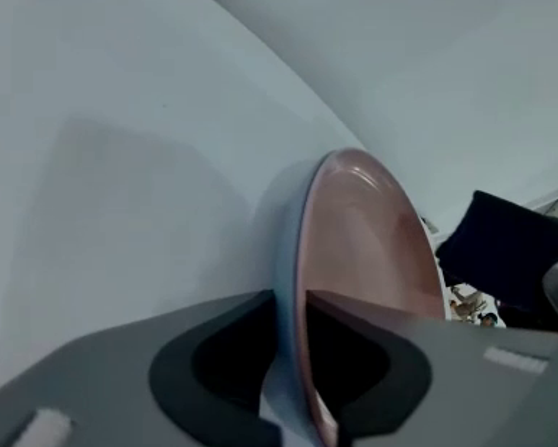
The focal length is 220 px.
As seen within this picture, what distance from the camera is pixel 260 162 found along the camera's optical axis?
15.6cm

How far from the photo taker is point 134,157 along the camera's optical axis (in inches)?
3.58

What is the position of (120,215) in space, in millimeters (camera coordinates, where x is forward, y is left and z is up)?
(83, 68, 1)

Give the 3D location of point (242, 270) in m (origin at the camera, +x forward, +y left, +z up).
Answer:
(0.123, 0.020, -0.027)

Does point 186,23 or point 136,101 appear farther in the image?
point 186,23

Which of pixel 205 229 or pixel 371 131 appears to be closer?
pixel 205 229

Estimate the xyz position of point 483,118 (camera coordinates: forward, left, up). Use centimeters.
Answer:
(36.9, -50.5, 23.6)

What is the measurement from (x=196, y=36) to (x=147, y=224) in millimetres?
161

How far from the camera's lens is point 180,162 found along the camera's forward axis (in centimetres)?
10.9

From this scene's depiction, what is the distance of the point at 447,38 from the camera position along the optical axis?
219 mm

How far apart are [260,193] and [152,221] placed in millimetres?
74

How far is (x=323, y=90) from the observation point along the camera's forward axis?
0.340m

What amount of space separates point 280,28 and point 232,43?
0.135 m

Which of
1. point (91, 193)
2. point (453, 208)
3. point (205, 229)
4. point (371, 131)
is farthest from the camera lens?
point (453, 208)

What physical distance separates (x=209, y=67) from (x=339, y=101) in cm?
30.3

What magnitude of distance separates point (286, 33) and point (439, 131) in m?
0.427

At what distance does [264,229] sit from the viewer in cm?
14.2

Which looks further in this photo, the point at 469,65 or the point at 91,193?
the point at 469,65

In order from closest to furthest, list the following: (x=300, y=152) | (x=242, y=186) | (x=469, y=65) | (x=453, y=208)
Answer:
1. (x=242, y=186)
2. (x=300, y=152)
3. (x=469, y=65)
4. (x=453, y=208)

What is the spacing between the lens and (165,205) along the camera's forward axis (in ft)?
0.324

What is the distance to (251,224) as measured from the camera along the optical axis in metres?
0.136

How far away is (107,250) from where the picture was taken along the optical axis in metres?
0.076

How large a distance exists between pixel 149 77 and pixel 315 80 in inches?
12.11
